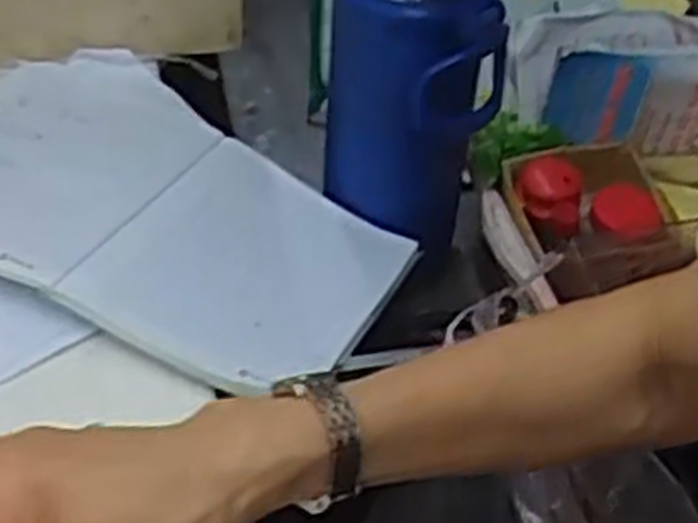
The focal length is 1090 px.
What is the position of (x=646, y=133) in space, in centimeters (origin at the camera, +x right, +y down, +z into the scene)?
(22.1, -9.5, 80.3)

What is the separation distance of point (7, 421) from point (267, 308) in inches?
6.15

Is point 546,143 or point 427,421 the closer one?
point 427,421

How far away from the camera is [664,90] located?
776 mm

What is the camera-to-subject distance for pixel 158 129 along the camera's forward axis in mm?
749

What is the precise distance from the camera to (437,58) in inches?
25.64

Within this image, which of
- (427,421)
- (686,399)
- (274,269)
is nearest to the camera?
(427,421)

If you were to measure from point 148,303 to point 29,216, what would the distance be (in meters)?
0.09

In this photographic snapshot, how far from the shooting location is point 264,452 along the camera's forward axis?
1.267 ft

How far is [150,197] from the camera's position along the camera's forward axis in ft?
2.25

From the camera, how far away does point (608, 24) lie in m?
0.84

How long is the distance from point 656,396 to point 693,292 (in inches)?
1.84

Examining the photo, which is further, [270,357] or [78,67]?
[78,67]

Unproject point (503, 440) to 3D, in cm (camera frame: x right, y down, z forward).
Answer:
(6.3, 7.3, 44.6)

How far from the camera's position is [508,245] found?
0.72 metres

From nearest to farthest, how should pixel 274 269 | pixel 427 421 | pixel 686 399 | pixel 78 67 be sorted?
pixel 427 421 < pixel 686 399 < pixel 274 269 < pixel 78 67

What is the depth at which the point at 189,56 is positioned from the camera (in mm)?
812

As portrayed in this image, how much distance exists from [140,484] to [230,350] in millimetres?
241

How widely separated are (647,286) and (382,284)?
0.798ft

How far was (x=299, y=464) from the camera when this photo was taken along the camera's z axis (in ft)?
1.29

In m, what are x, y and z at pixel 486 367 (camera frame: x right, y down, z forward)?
(0.056, 0.043, 0.443)

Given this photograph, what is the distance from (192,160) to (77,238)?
0.380 feet
